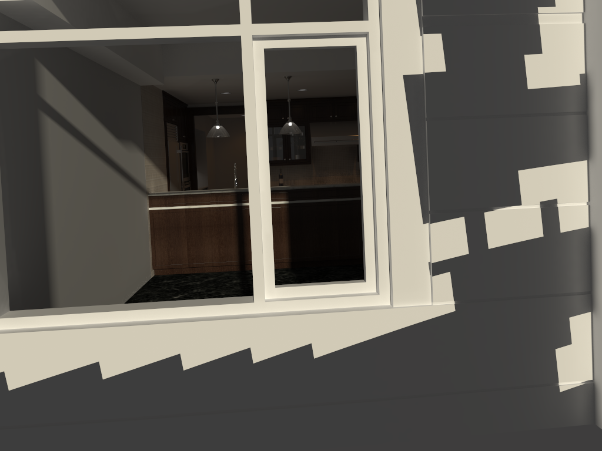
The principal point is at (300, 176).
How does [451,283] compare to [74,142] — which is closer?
[451,283]

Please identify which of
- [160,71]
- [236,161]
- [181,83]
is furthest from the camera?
[236,161]

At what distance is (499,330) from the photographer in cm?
305

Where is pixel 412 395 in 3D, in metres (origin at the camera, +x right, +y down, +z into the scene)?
(0.65, 1.28, 3.03)

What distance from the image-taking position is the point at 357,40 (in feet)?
10.0

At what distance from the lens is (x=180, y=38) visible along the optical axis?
2958 mm

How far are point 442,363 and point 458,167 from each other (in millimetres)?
1147

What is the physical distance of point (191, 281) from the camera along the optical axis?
644 centimetres

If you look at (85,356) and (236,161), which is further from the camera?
(236,161)

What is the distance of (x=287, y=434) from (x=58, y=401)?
1.29m

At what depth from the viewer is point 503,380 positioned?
10.0ft

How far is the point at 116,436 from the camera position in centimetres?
290

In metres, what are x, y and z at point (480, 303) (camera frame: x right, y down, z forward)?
(1.05, 0.75, 3.03)

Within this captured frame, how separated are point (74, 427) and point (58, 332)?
0.54m

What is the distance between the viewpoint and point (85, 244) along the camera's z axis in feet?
14.9

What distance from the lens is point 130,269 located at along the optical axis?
5833 mm

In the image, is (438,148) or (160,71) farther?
(160,71)

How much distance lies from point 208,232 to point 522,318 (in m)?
4.54

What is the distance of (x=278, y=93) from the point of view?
8.85 m

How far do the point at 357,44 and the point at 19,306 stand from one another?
8.93 ft

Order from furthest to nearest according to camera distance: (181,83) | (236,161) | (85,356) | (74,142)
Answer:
1. (236,161)
2. (181,83)
3. (74,142)
4. (85,356)

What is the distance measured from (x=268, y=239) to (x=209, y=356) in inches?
28.8

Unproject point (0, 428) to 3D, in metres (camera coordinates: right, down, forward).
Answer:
(-1.66, 1.40, 2.88)
